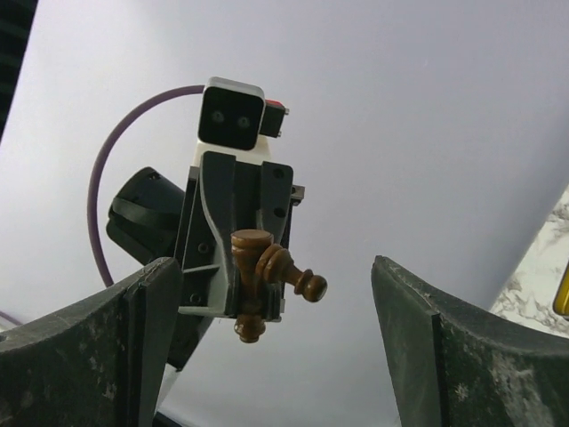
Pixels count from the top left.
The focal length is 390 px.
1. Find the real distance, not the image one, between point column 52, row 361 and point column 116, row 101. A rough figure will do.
28 inches
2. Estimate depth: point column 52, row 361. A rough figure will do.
3 inches
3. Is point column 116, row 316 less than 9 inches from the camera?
yes
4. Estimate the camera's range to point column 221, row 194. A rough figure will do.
9 inches
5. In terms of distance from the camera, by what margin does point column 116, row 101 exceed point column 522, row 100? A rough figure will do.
4 inches
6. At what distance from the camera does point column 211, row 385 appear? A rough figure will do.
30 inches
